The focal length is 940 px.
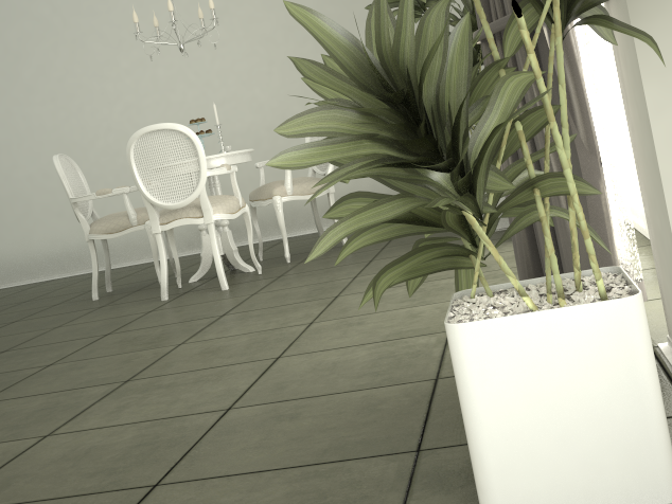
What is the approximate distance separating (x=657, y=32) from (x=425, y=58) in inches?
30.9

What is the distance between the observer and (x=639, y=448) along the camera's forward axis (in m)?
1.57

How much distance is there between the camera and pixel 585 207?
246 cm

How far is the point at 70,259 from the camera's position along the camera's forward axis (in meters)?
9.30

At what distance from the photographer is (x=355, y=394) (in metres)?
2.69

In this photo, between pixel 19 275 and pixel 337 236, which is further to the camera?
pixel 19 275

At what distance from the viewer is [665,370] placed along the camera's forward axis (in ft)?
7.68

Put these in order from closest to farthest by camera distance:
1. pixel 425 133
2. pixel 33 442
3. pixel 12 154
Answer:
pixel 425 133 < pixel 33 442 < pixel 12 154

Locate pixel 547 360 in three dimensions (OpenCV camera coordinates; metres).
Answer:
(0.35, 0.18, 1.57)

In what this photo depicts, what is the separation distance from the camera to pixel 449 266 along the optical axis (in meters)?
1.88

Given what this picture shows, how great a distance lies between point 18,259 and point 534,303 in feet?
27.7

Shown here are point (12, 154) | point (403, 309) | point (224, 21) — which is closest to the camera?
point (403, 309)

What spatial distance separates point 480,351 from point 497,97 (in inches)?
17.2

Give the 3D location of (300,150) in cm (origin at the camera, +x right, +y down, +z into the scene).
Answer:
(-6, -16, 150)

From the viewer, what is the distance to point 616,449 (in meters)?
1.57

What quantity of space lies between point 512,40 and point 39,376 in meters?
2.74

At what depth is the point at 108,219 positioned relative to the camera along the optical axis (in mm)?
6537

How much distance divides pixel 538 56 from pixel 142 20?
699cm

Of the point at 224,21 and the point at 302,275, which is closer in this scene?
the point at 302,275

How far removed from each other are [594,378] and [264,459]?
96 cm

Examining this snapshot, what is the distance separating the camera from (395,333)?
3428 mm

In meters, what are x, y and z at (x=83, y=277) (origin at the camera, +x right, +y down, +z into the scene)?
(-2.35, 0.24, 8.78)
